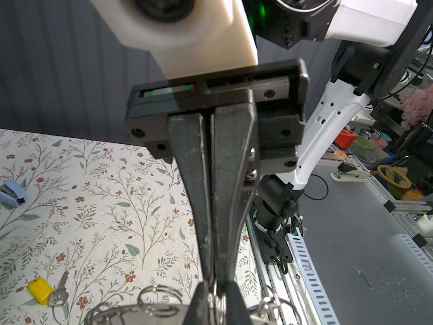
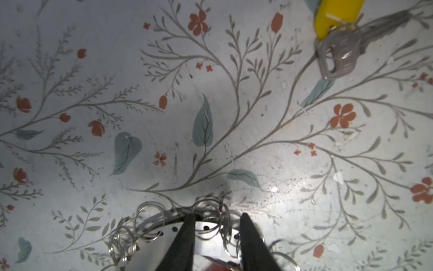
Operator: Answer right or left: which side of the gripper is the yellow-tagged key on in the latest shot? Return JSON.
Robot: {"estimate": "right"}
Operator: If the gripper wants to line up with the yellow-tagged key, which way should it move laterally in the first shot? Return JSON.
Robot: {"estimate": "left"}
